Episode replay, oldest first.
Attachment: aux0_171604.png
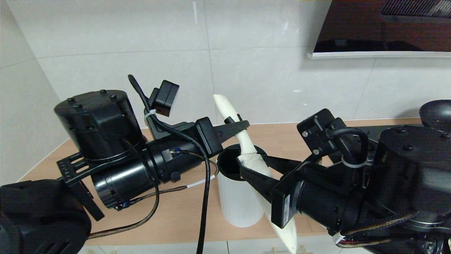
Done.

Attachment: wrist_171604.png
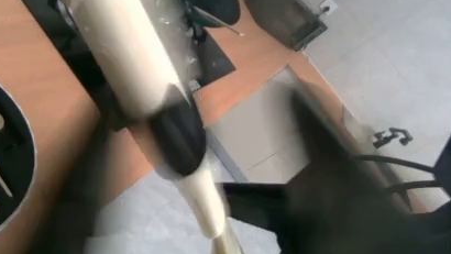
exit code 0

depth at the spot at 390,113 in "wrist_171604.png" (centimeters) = 190
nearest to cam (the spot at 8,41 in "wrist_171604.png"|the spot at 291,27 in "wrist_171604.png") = spot at 8,41 in "wrist_171604.png"
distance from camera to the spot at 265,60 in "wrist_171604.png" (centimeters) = 138
